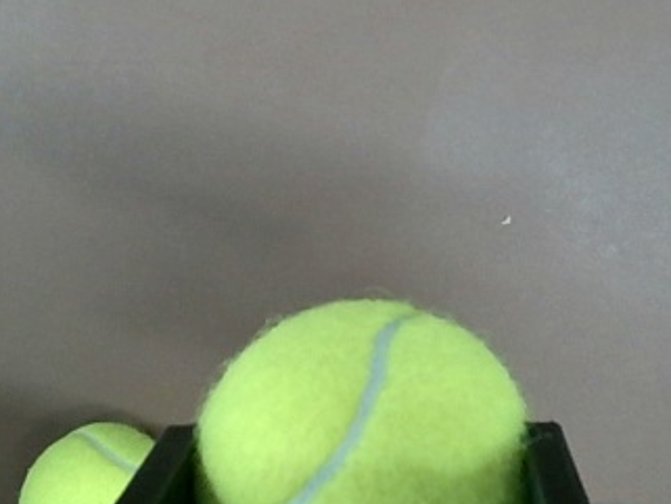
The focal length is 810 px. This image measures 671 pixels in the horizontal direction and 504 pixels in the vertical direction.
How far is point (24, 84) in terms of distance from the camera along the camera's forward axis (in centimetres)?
43.2

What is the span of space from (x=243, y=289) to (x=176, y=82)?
0.365 ft

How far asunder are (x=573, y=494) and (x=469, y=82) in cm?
29.3

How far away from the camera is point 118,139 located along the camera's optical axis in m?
0.43

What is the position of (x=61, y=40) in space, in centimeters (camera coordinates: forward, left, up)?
(42.7, 14.2, 11.1)

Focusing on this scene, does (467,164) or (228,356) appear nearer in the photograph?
(467,164)

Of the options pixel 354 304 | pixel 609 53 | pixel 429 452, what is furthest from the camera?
pixel 609 53

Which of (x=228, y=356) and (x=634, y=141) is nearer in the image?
(x=634, y=141)

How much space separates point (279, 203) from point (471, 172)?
3.86 inches

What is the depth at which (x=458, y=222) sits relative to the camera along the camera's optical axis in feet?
1.31

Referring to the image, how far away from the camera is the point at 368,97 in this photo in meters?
0.40

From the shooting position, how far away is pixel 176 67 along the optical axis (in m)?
0.42

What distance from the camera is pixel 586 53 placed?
38.3 cm

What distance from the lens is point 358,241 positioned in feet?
1.34

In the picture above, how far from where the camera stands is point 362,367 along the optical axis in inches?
5.53

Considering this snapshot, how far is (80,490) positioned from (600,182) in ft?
0.91

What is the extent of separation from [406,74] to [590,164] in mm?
102

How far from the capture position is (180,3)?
0.41 metres

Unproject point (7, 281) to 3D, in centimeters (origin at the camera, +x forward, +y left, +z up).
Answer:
(44.2, 16.9, -1.4)

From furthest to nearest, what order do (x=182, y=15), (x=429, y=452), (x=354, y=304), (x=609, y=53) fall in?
(x=182, y=15) > (x=609, y=53) > (x=354, y=304) > (x=429, y=452)

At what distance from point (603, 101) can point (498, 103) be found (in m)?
0.05

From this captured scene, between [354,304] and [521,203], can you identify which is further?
[521,203]

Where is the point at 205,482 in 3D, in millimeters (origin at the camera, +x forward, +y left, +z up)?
(147, 22, -39)
